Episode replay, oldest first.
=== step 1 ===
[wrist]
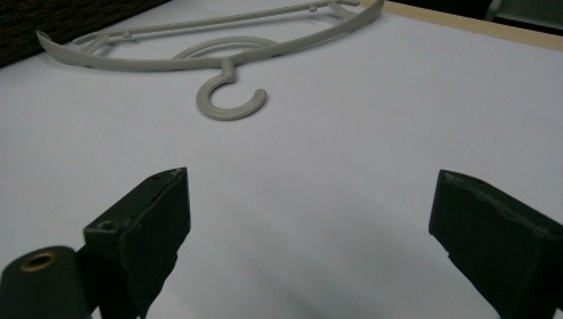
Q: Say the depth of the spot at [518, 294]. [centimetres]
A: 6.5 cm
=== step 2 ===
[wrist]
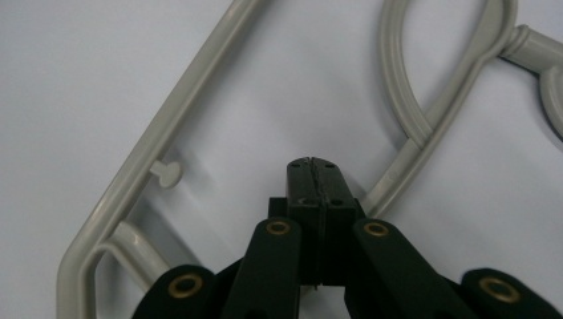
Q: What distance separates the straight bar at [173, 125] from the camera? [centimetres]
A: 11.6 cm
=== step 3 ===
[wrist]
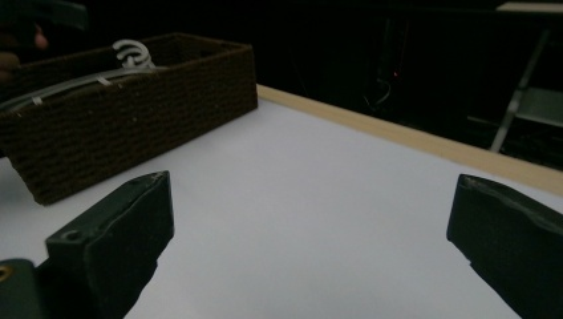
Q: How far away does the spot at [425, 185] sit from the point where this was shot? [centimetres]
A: 36.0 cm
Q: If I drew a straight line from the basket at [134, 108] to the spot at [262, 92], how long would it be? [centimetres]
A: 35.0 cm
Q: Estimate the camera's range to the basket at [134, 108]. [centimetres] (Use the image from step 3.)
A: 40.0 cm
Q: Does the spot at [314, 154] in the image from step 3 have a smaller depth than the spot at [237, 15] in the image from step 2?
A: no
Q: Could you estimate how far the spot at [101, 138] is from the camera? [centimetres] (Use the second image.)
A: 11.9 cm
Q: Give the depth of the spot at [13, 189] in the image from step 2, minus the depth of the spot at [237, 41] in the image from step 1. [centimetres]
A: -21.9 cm
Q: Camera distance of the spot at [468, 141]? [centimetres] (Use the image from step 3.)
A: 154.8 cm
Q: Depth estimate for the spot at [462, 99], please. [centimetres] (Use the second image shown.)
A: 11.8 cm
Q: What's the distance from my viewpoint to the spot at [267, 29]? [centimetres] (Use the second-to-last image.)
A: 13.1 cm
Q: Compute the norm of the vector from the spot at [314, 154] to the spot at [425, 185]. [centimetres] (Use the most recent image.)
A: 15.5 cm
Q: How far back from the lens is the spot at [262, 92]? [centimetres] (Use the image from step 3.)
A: 69.9 cm
